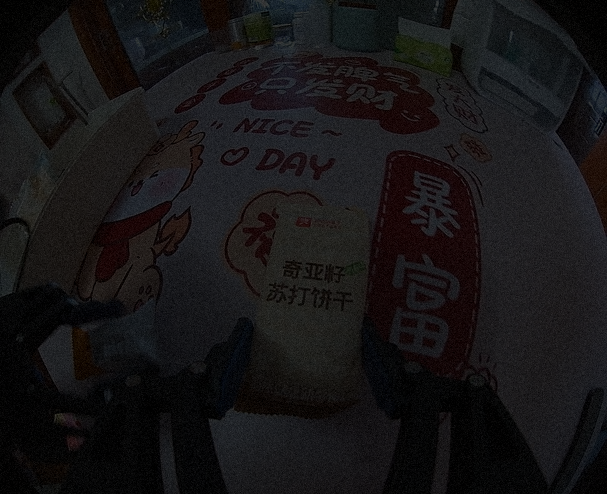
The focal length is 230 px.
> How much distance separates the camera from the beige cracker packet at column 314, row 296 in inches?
4.6 inches
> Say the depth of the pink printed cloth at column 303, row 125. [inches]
8.8 inches
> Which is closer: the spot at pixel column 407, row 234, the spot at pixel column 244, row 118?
The spot at pixel column 407, row 234
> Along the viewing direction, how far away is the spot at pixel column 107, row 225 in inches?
7.7 inches
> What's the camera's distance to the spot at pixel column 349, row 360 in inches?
4.0 inches
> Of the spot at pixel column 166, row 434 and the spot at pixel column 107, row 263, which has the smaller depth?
The spot at pixel column 166, row 434
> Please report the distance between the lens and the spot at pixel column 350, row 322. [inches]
4.3 inches
